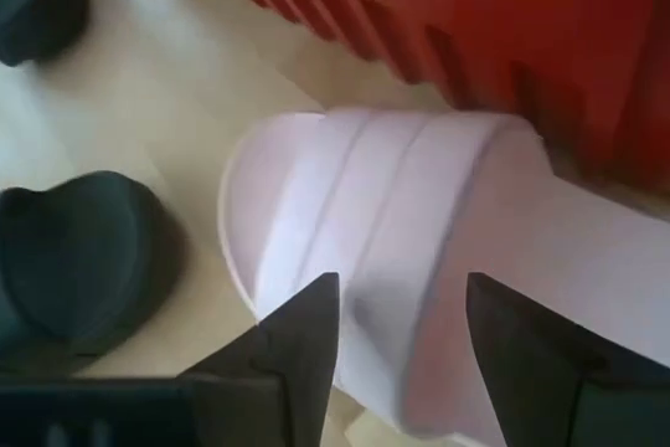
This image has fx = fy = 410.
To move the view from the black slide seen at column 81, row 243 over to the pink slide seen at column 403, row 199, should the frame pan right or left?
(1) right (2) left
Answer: 1
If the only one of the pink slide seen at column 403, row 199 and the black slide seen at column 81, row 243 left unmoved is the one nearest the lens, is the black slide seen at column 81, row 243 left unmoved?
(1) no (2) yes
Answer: 1
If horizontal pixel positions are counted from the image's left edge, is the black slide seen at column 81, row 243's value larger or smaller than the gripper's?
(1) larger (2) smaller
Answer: 2
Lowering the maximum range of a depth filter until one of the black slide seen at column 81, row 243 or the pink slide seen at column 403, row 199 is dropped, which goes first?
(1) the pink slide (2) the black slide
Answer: 2
